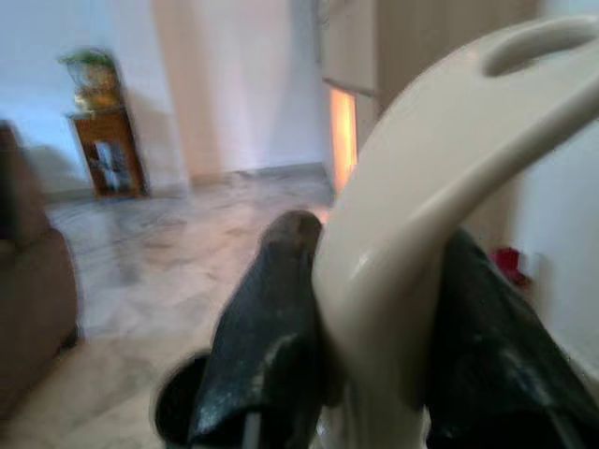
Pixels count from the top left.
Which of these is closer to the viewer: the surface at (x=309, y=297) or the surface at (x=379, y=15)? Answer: the surface at (x=309, y=297)
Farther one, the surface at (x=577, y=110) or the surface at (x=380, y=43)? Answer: the surface at (x=380, y=43)
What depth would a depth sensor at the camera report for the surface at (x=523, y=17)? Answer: about 952 mm
